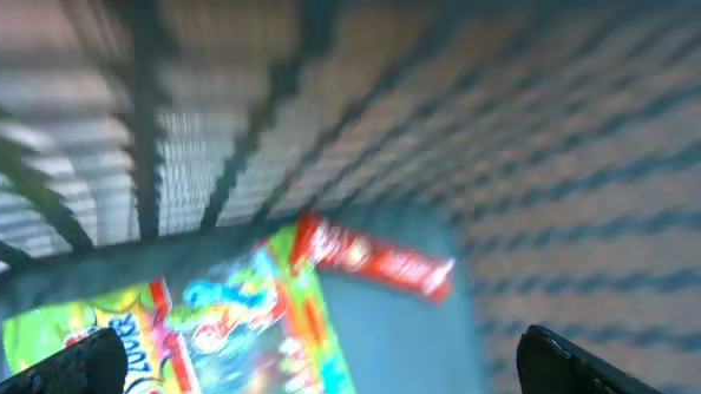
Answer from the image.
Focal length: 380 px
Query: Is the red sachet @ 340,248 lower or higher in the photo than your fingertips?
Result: Higher
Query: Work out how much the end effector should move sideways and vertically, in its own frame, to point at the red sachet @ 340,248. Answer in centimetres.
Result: Right by 1.3 centimetres, down by 8.6 centimetres
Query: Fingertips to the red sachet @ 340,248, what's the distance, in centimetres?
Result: Roughly 20.9 centimetres
